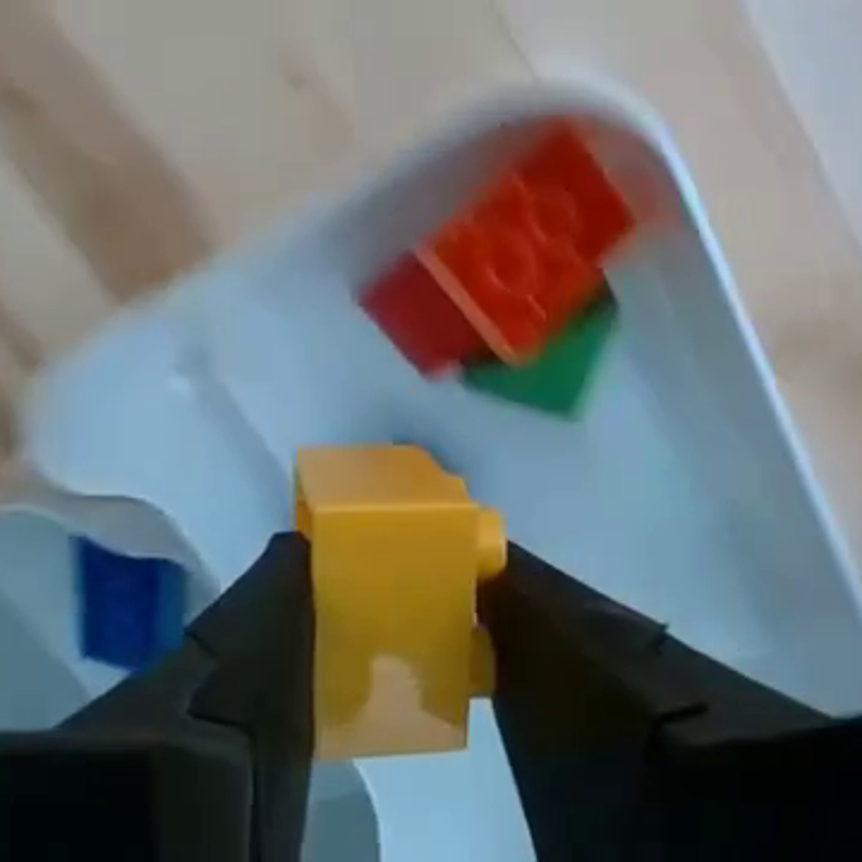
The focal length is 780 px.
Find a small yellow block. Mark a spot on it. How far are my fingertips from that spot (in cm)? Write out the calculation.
Where the fingertips would meet: at (405, 571), depth ≈ 10.9 cm
Small yellow block: at (386, 587), depth ≈ 9.5 cm
Ahead = object depth − fingertip depth = 9.5 − 10.9 = -1.4 cm
Right of the fingertips ≈ -0.4 cm
Down from the fingertips ≈ 0.0 cm
Distance = √(ahead² + right² + down²) = √((-1.4)² + (-0.4)² + 0.0²) = 1.5 cm
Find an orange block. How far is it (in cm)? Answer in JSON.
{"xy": [523, 233], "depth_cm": 17.3}
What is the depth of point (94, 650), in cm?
29.3
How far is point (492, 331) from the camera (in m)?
0.18
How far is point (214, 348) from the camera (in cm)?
24.0
